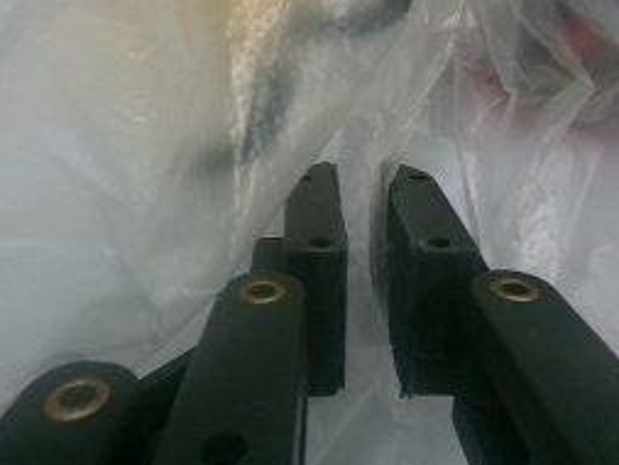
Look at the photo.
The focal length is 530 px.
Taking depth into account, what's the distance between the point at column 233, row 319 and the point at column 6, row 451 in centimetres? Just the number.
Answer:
2.8
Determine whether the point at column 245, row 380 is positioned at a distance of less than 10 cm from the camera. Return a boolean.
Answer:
True
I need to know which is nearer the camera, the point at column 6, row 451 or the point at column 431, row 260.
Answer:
point at column 6, row 451
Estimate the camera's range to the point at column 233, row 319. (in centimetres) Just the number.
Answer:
7.0
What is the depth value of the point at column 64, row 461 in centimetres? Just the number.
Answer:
5.2
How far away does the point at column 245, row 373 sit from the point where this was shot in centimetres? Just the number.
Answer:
6.0
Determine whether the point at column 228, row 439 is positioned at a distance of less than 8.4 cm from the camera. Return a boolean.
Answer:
True
